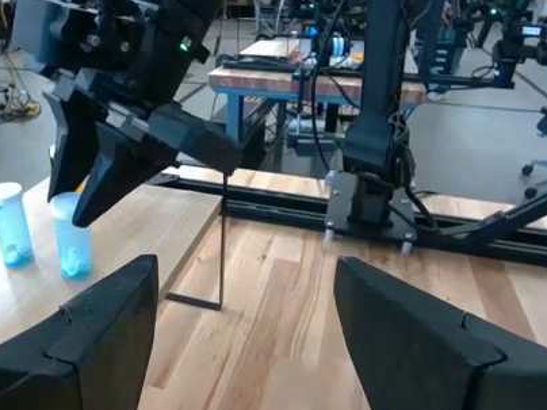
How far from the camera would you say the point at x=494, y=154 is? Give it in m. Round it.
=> About 3.13 m from the camera.
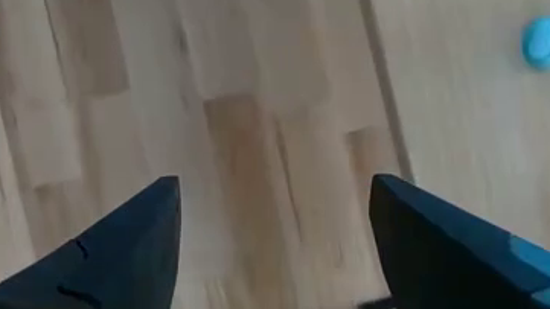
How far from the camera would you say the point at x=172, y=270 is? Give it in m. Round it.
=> About 0.10 m from the camera.
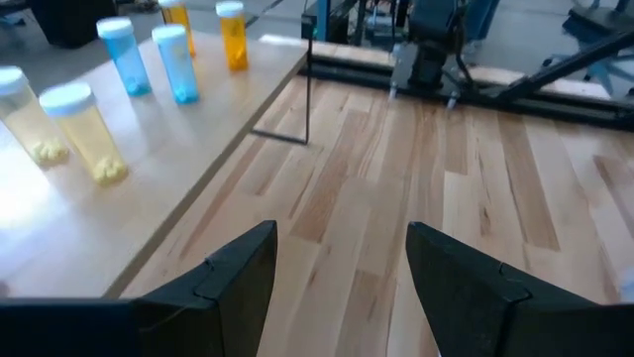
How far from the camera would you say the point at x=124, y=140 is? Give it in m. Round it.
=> About 0.25 m from the camera.
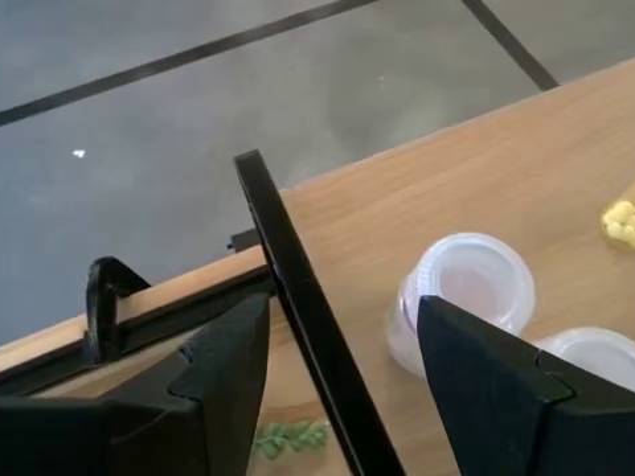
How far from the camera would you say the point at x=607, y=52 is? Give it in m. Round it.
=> About 1.49 m from the camera.
